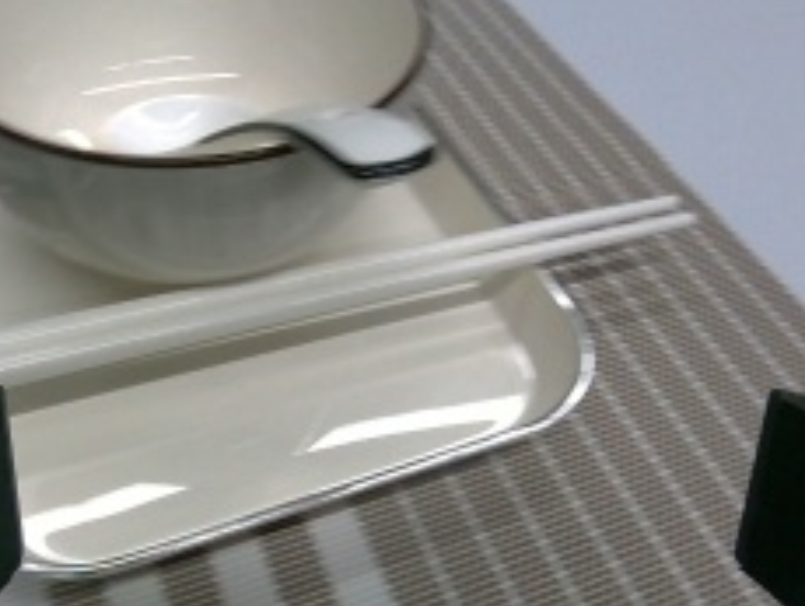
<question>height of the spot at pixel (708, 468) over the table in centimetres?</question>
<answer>Its height is 0.0 centimetres.</answer>
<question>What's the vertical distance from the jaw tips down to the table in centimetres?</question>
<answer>The drop is 6.6 centimetres.</answer>
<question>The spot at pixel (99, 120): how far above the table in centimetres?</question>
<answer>Its height is 2.7 centimetres.</answer>
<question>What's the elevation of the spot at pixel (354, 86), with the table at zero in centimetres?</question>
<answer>It's 4.5 centimetres up.</answer>
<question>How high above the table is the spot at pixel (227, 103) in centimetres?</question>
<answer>It's 2.7 centimetres up.</answer>
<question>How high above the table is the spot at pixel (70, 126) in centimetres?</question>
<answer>Its height is 2.9 centimetres.</answer>
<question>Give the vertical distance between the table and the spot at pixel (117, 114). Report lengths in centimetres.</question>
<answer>Its height is 2.7 centimetres.</answer>
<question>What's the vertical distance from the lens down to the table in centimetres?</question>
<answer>The camera is at 16.1 centimetres.</answer>
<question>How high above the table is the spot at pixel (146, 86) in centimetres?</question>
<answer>It's 3.1 centimetres up.</answer>
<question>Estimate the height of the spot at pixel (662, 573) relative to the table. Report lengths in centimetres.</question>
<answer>It's 0.0 centimetres up.</answer>
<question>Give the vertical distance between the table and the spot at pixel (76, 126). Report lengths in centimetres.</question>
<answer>Its height is 2.9 centimetres.</answer>
